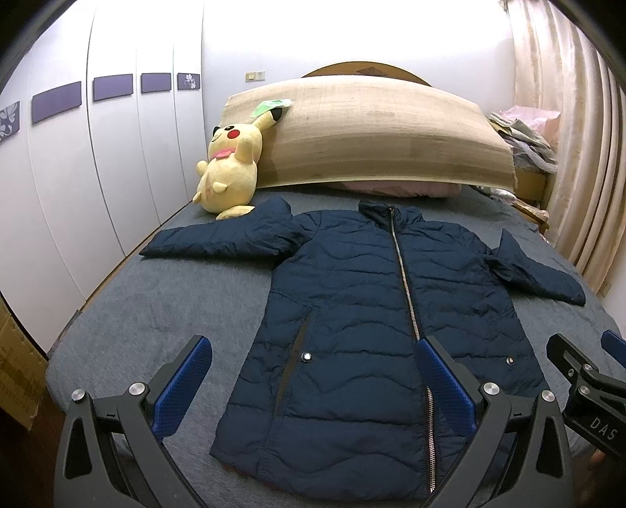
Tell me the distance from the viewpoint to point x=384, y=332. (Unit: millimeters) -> 301 millimetres
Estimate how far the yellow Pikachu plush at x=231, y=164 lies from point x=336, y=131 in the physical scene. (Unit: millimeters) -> 328 millimetres
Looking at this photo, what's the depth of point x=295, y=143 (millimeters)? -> 672 millimetres
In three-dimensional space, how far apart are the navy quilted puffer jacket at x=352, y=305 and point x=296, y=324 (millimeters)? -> 87 millimetres
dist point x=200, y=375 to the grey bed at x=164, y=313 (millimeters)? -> 316 millimetres
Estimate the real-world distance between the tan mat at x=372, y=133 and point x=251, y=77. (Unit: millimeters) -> 1482 millimetres
